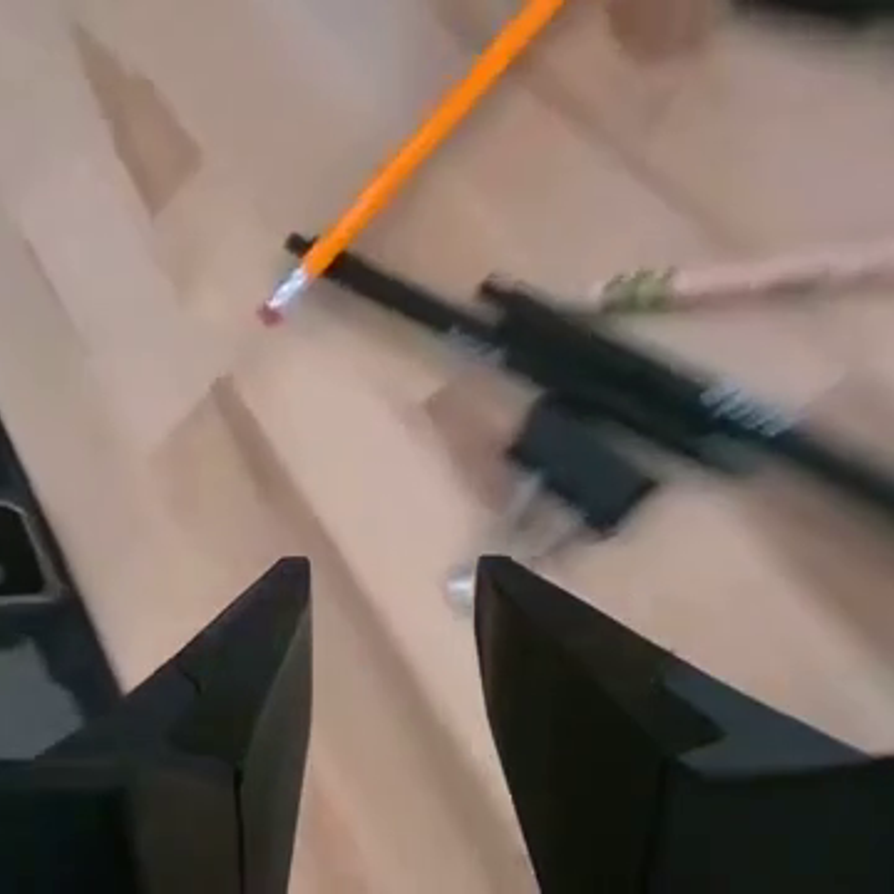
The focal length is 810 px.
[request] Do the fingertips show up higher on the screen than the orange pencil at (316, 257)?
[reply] No.
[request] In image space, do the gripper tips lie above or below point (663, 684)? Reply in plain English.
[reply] In the image, the gripper tips are above point (663, 684).
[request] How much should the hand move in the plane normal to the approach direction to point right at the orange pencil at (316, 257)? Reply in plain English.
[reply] You'd move 14 mm left and 26 mm up.
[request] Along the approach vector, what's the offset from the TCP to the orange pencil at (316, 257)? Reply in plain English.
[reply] 145 mm along the approach axis.
